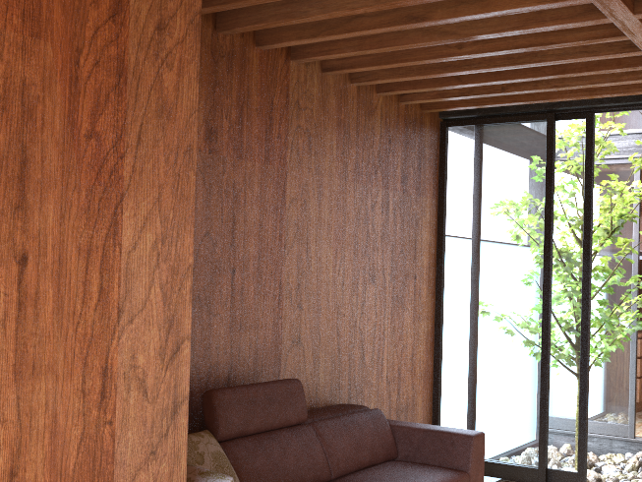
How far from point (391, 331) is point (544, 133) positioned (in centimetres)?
154

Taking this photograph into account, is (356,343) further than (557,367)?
No

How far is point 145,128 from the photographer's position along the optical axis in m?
2.35

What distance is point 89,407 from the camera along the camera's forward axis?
219 cm

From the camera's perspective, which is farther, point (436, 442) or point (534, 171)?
point (534, 171)

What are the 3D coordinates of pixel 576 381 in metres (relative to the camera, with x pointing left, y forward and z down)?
(-1.54, 5.18, 0.84)

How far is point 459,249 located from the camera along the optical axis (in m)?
5.60

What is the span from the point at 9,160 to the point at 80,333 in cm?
45

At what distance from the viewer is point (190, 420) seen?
3.72 metres

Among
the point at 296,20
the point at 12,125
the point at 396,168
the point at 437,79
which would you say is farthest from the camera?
the point at 396,168

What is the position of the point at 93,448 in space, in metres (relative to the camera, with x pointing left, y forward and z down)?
(0.57, 2.20, 0.52)

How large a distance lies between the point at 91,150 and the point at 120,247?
26cm

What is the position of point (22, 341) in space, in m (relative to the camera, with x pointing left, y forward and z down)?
(0.69, 2.02, 0.23)

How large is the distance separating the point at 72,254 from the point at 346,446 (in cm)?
229

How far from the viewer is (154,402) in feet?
7.79

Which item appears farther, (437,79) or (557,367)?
(557,367)

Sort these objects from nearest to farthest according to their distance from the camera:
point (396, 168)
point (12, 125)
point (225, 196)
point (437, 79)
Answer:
1. point (12, 125)
2. point (225, 196)
3. point (437, 79)
4. point (396, 168)

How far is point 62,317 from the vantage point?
212 cm

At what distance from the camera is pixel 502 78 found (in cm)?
459

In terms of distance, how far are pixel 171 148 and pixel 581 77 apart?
292 centimetres

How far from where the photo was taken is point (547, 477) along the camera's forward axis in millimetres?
5213

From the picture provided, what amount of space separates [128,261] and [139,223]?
11cm

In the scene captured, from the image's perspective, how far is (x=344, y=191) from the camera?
187 inches
